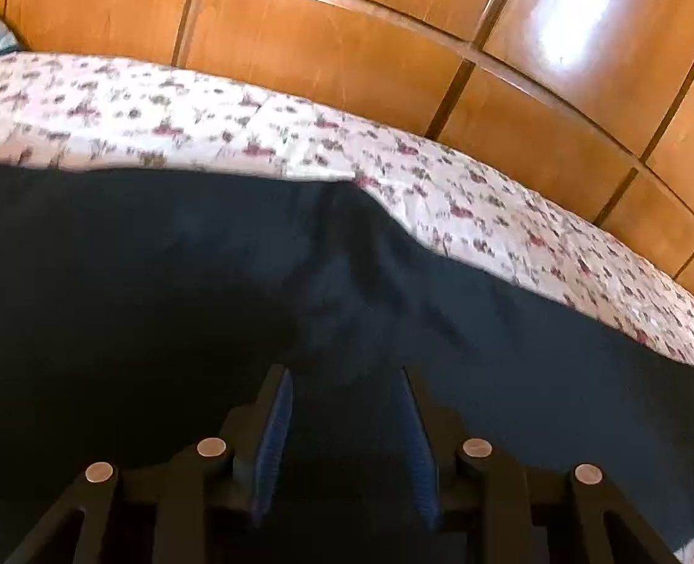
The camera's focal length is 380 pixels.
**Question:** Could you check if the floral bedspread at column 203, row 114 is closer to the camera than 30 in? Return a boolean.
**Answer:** true

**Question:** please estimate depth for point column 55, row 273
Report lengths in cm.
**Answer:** roughly 14.8 cm

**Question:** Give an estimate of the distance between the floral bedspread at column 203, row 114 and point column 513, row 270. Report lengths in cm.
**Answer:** roughly 33.7 cm

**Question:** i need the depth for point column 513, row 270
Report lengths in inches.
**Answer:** roughly 12.8 in

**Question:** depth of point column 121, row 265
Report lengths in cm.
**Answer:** roughly 16.8 cm

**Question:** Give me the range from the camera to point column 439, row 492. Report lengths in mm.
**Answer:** roughly 67 mm

